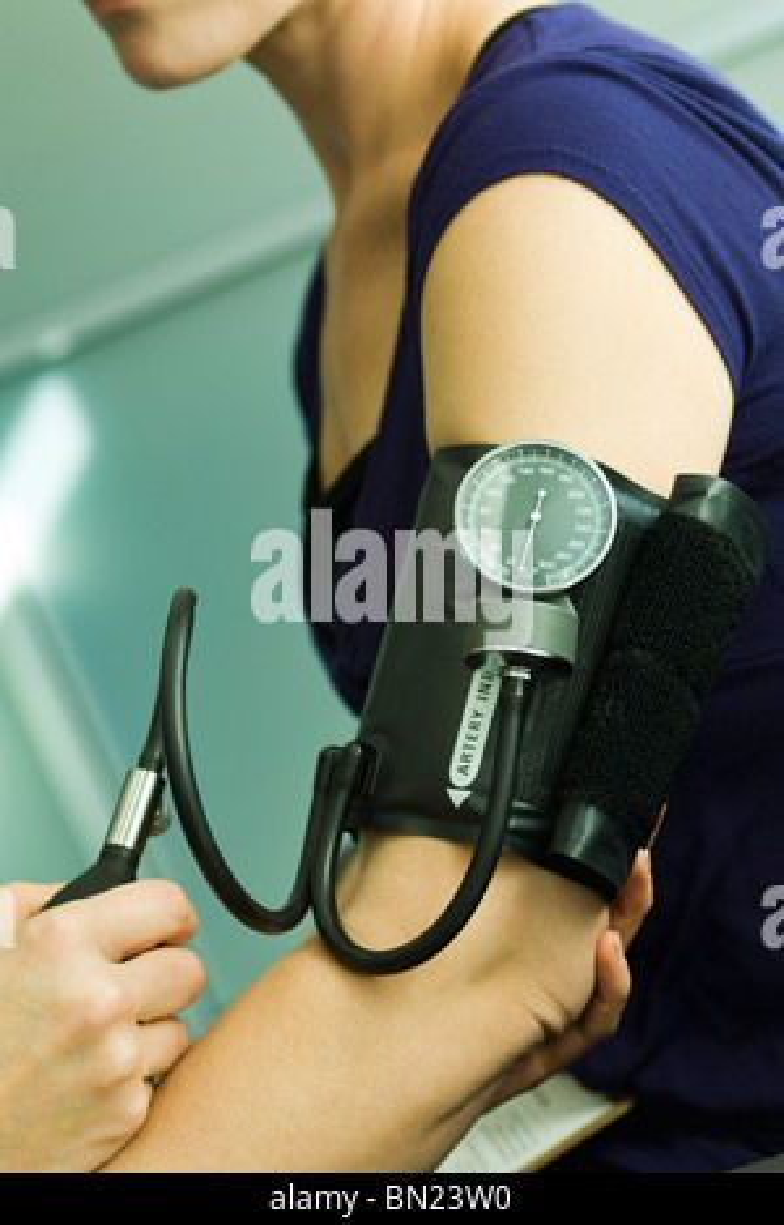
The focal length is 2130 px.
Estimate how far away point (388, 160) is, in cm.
102.8
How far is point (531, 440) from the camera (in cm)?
71.2
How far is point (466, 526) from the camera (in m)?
0.718
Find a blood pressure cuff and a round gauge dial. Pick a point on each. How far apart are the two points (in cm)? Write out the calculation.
Blood pressure cuff: pixel (565, 701), depth ~ 71.9 cm
Round gauge dial: pixel (537, 515), depth ~ 71.1 cm
Difference in the image plane ~ 6.3 cm
Depth difference = 71.9 - 71.1 = 0.8 cm
Total distance = sqrt(difference in the image plane**2 + depth difference**2) = sqrt(6.3**2 + 0.8**2) = 6.4 cm
